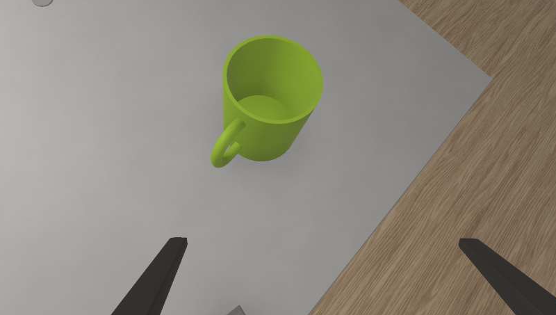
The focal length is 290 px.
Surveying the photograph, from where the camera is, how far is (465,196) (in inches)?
44.91

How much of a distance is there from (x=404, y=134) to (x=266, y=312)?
25.4cm

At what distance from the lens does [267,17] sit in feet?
1.227

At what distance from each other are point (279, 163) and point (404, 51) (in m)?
0.244

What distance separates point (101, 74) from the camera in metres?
0.311

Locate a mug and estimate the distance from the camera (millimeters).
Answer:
(268, 93), 327 millimeters

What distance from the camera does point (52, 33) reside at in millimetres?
315

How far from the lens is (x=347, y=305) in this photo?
0.942m

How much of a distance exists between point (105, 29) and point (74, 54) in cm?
4.6

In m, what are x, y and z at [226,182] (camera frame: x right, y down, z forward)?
(-0.054, 0.026, 0.299)

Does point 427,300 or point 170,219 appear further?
point 427,300

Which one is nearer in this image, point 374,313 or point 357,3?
point 357,3

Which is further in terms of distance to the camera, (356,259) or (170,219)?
(356,259)

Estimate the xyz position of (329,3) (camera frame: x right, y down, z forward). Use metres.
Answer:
(0.072, -0.216, 0.400)

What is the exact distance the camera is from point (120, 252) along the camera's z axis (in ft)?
0.862

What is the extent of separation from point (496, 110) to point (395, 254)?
32.89 inches

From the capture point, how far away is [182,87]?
32.3 cm

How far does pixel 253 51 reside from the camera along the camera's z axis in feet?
0.830
